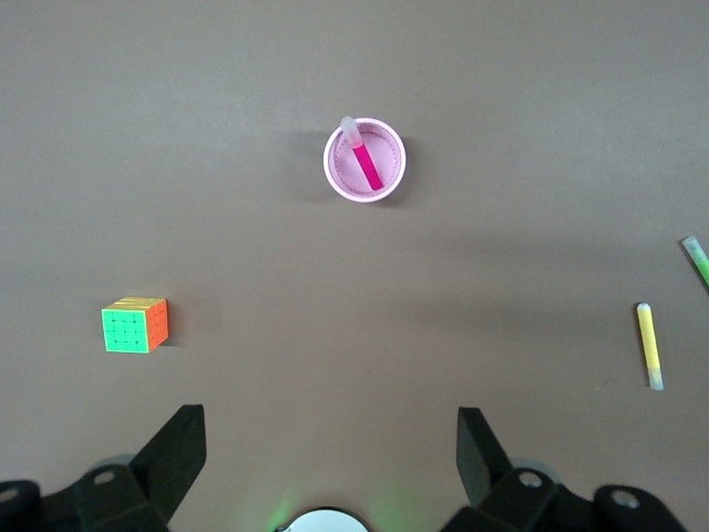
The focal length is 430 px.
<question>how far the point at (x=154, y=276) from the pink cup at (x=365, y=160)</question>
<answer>34.1 cm</answer>
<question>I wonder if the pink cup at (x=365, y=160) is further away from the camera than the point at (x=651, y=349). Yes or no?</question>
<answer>no</answer>
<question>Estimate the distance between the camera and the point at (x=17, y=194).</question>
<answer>58.4 cm</answer>
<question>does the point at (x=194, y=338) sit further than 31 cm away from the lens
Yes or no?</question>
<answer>yes</answer>
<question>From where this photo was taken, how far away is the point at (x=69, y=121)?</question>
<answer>56.0 cm</answer>
